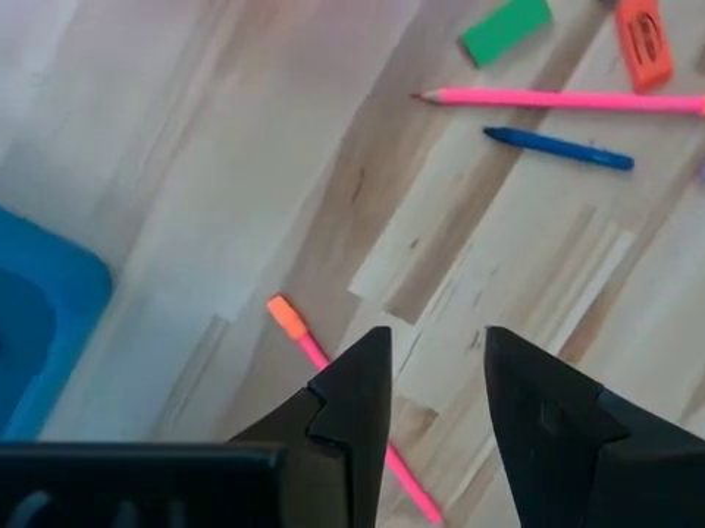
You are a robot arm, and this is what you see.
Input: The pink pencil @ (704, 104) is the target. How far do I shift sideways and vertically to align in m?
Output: 0.156 meters to the right; 0.052 meters up.
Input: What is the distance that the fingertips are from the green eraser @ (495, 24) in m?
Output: 0.200 meters.
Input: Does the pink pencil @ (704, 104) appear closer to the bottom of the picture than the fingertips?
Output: No.
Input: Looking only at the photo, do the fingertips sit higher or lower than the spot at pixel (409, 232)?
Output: Lower.
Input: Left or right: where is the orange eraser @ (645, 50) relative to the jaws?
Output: Right.
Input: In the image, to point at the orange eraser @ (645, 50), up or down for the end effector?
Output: Up.
